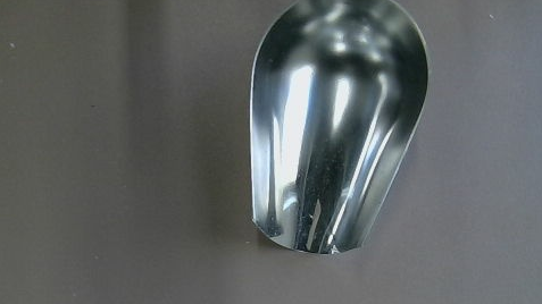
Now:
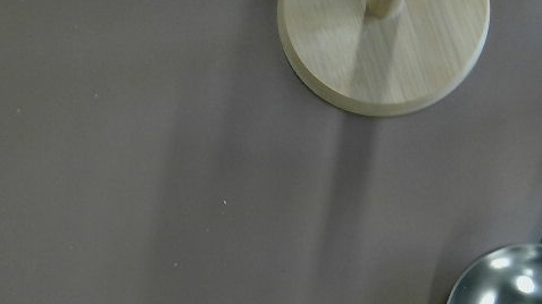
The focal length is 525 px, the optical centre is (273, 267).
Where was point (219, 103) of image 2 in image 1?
out of view
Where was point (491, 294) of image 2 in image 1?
[304, 69]
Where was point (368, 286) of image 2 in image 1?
[186, 101]
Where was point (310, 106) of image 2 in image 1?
out of view
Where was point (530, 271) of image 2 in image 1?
[338, 30]
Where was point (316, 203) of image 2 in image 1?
[110, 22]
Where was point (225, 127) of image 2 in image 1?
out of view
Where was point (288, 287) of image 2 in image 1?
[100, 122]
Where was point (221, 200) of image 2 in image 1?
[8, 43]
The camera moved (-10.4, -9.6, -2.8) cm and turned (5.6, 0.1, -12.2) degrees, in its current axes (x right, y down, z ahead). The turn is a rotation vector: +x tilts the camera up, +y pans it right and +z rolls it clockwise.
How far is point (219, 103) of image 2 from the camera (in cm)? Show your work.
Same point in image 1: out of view, so can't triangulate
Estimated depth ~ 38.6 cm
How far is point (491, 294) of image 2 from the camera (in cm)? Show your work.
Same point in image 1: (304, 69)
Lens distortion: small
With the camera's turn undone = (304, 69) rotated by (-5.6, -0.1, 12.2) degrees = (337, 136)
Shift in y = 136 - 294 = -158 px
Pixels from centre = 136 - 267 = -131 px
Depth = (focal length * move down - pixels from centre * move ahead) / shift = (525 * (-9.6) - (-131) * (-2.8)) / (-158) = (-5040 - 366.8) / (-158) = -5406.8 / (-158) = 34.2 cm
